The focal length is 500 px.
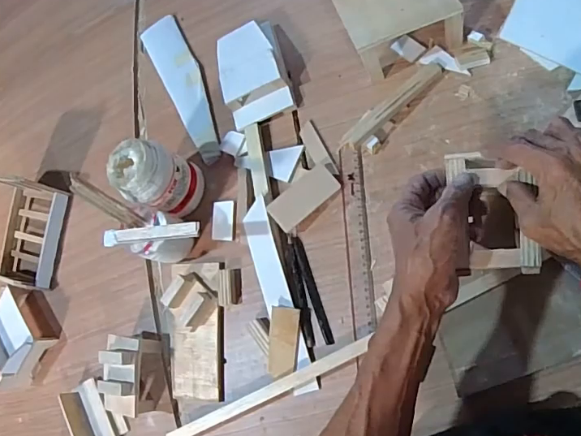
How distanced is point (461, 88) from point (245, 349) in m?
0.430

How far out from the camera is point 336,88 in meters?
0.658

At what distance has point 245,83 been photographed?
666 millimetres

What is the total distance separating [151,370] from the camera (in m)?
0.667

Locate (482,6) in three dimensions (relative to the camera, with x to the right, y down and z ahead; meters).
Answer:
(0.250, -0.304, 0.617)

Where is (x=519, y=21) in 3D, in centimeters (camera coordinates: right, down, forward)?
(28.1, -26.7, 56.7)

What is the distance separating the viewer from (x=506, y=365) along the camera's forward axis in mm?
490

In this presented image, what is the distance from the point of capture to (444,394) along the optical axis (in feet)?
1.685

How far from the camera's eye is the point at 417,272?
14.87 inches

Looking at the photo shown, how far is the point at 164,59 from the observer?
780 millimetres

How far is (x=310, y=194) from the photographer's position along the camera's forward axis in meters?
0.623

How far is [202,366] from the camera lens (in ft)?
2.067

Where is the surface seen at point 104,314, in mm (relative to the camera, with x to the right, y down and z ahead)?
(-289, 136, 718)
